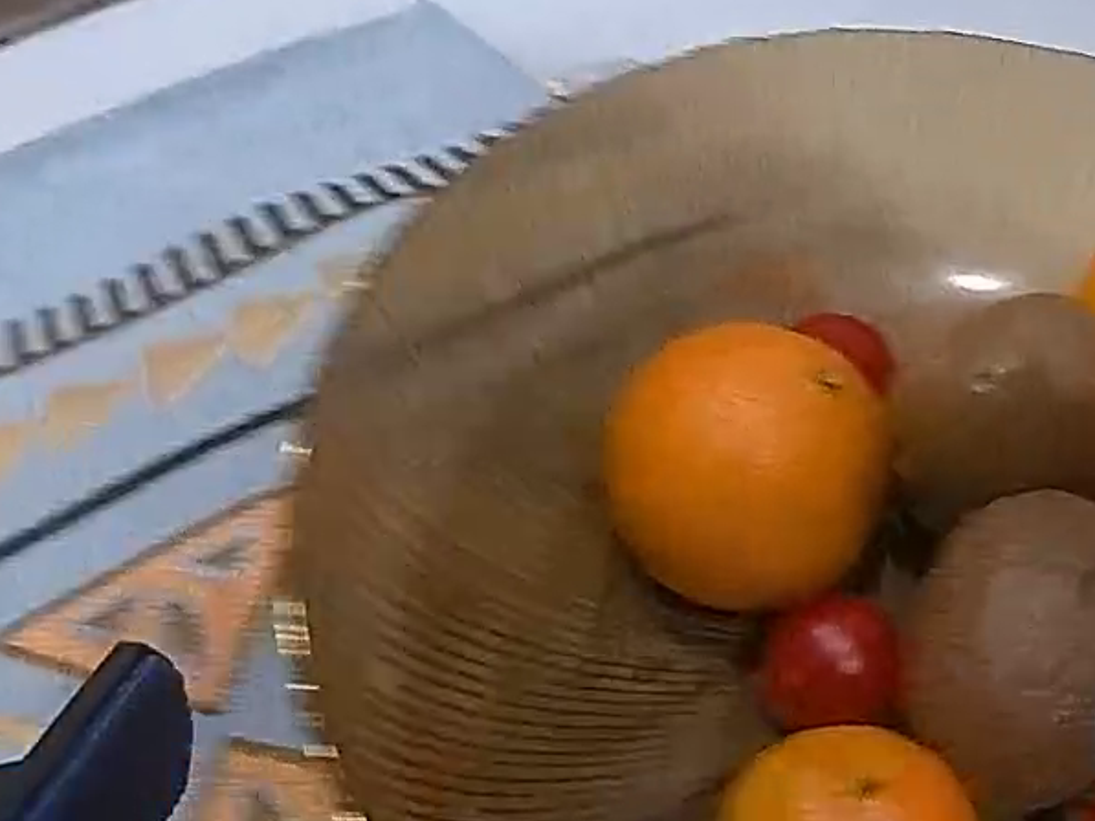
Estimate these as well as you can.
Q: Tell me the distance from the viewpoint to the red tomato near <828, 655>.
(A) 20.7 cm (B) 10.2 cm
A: (A) 20.7 cm
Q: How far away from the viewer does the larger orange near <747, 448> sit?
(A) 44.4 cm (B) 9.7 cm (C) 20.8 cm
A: (C) 20.8 cm
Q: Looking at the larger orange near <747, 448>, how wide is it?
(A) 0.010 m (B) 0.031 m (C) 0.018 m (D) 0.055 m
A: (D) 0.055 m
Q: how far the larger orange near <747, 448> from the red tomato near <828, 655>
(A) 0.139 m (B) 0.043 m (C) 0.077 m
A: (B) 0.043 m
